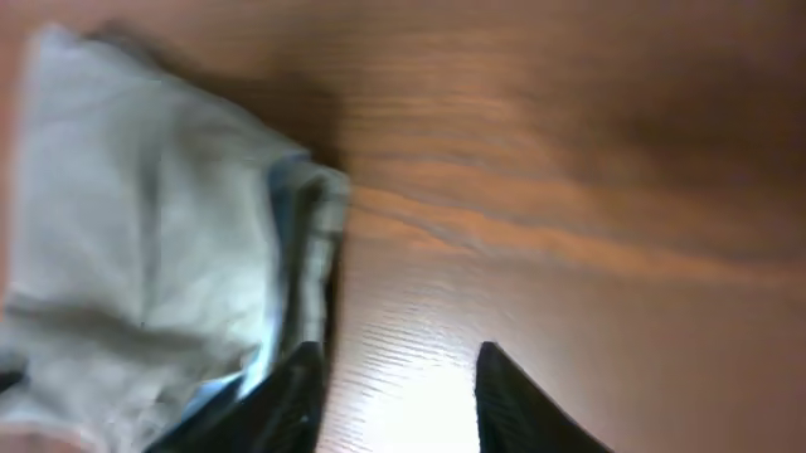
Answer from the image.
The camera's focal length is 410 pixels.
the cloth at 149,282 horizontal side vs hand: left
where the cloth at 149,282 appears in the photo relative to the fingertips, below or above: above
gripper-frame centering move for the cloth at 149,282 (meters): 0.170 left, 0.078 down
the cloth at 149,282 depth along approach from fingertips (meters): 0.160
